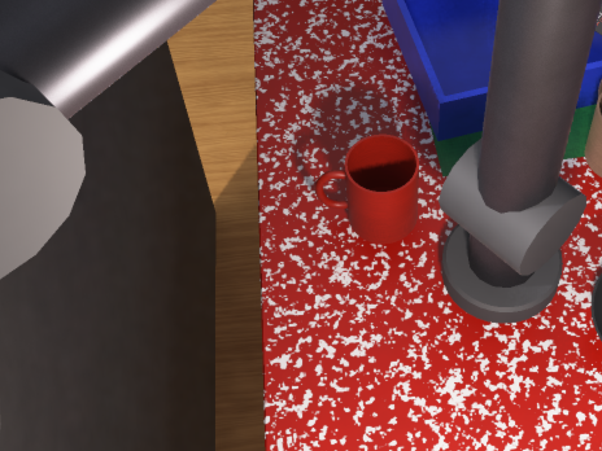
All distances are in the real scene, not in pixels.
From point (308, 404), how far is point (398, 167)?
0.300 m

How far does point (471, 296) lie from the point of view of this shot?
1.051 m

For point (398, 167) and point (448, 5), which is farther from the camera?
point (448, 5)

